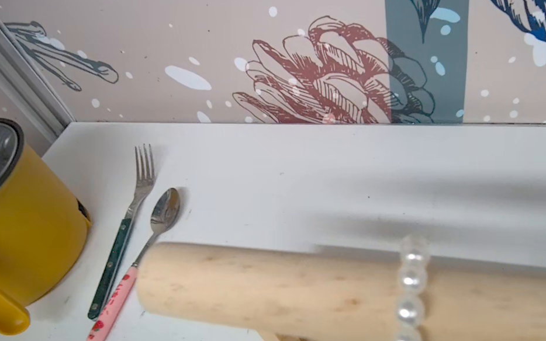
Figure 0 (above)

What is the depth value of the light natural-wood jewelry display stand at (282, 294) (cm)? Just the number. 8.6
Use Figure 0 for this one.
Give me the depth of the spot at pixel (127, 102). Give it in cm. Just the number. 65.8
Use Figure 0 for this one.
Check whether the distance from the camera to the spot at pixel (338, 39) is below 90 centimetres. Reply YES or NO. YES
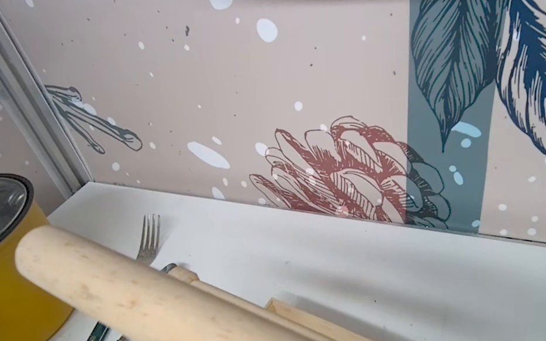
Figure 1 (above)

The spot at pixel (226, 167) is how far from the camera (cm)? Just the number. 57.5
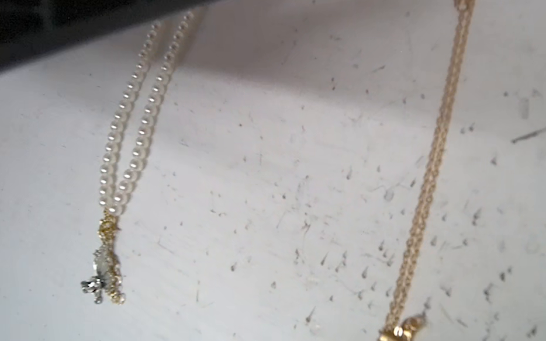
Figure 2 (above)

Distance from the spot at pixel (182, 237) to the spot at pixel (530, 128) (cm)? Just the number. 13.3
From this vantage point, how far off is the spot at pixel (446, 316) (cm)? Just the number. 10.6
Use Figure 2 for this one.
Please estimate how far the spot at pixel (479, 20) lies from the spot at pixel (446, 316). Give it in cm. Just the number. 9.3
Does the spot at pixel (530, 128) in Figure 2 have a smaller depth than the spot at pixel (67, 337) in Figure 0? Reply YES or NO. YES
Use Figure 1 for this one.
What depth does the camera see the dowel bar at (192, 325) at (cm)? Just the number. 10.3
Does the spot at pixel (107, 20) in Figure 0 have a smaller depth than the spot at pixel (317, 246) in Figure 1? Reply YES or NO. NO
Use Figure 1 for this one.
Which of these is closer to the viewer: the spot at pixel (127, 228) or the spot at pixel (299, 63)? spot at pixel (299, 63)
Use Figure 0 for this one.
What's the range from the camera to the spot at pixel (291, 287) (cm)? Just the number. 8.6
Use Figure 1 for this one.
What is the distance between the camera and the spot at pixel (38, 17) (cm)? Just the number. 57.7
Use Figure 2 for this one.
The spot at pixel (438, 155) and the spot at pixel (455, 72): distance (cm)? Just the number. 2.8
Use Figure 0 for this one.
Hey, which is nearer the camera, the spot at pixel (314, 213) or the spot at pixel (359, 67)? spot at pixel (314, 213)
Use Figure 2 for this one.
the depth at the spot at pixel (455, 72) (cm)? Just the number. 13.0
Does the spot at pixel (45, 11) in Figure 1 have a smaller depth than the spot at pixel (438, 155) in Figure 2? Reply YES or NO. NO
